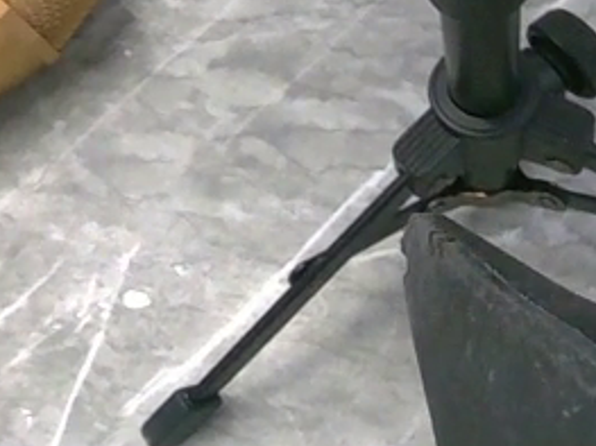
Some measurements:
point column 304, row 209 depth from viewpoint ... 0.289 m
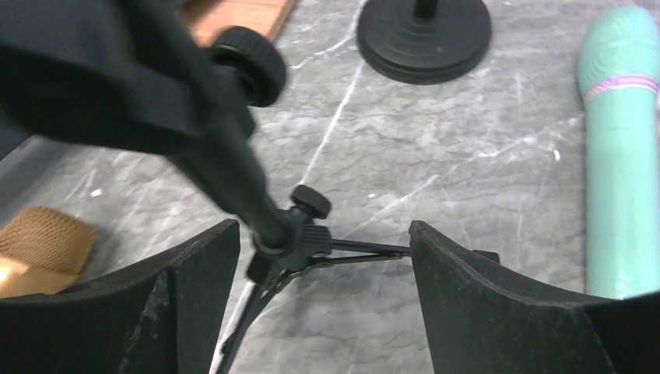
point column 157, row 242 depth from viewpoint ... 0.226 m
